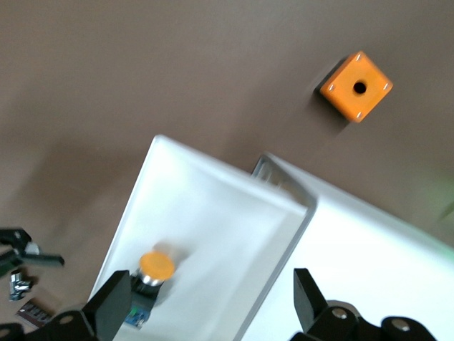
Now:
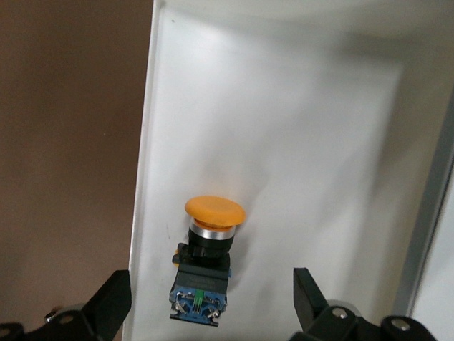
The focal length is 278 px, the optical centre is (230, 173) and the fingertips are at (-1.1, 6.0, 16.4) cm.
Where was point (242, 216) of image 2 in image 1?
[170, 273]
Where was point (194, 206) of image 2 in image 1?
[145, 261]
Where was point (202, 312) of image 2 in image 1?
[133, 320]
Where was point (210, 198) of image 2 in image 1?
[156, 257]
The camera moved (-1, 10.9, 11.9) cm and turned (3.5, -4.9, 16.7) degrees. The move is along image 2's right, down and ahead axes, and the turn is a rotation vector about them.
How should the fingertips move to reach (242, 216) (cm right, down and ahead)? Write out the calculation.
Same point in image 1: (170, 273)
Lens distortion: small
With the camera's turn undone = (170, 273) rotated by (-3.5, 4.9, -16.7) degrees = (227, 301)
Shift in y = 301 − 216 = 85 px
Pixels from centre = 301 − 173 = 128 px
Depth = (focal length × move down − pixels from centre × move ahead) ÷ shift = (278 × 10.9 − 128 × 11.9) ÷ 85 = (3030.2 − 1523.2) ÷ 85 = 1507 ÷ 85 = 17.7 cm
Right of the camera = (x − centre x) × depth ÷ focal length = (242 − 230) × 17.7 ÷ 278 = 0.8 cm
Down from the camera = (y − centre y) × depth ÷ focal length = (216 − 173) × 17.7 ÷ 278 = 2.7 cm
From the fingertips = (right, down, depth) − fingertips = (0.8, 2.7, 17.7) − (-1.1, 6.0, 16.4) = (1.9, -3.3, 1.3) cm
Is that point where the fingertips would close? no
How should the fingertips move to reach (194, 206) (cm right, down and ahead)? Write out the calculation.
Same point in image 1: (145, 261)
Lens distortion: small
With the camera's turn undone = (145, 261) rotated by (-3.5, 4.9, -16.7) degrees = (200, 296)
Shift in y = 296 − 206 = 90 px
Pixels from centre = 296 − 173 = 123 px
Depth = (focal length × move down − pixels from centre × move ahead) ÷ shift = (278 × 10.9 − 123 × 11.9) ÷ 90 = (3030.2 − 1463.7) ÷ 90 = 1566.5 ÷ 90 = 17.4 cm
Right of the camera = (x − centre x) × depth ÷ focal length = (194 − 230) × 17.4 ÷ 278 = -2.3 cm
Down from the camera = (y − centre y) × depth ÷ focal length = (206 − 173) × 17.4 ÷ 278 = 2.1 cm
From the fingertips = (right, down, depth) − fingertips = (-2.3, 2.1, 17.4) − (-1.1, 6.0, 16.4) = (-1.2, -3.9, 1.0) cm
Is that point where the fingertips would close? no
